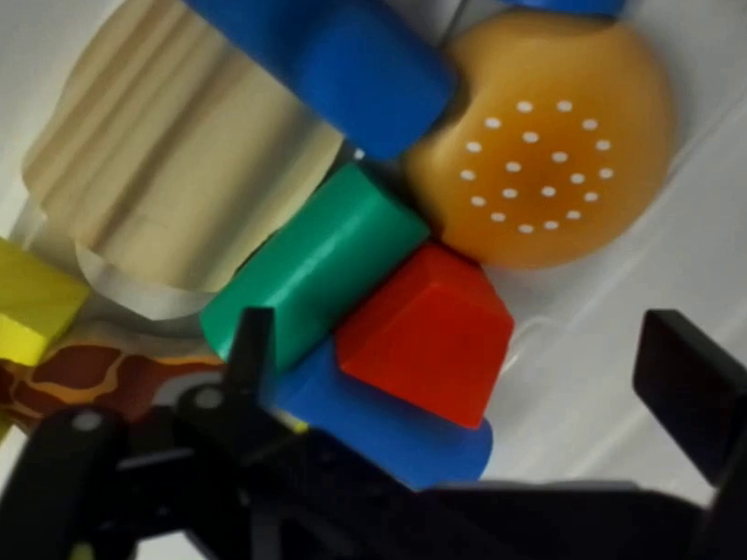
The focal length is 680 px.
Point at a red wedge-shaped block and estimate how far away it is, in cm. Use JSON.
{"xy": [432, 331], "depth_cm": 16.4}
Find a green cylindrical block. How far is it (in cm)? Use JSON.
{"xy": [322, 258], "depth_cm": 16.7}
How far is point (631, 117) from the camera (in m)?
0.16
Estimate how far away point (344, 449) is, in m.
0.09
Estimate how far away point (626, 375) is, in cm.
22.4
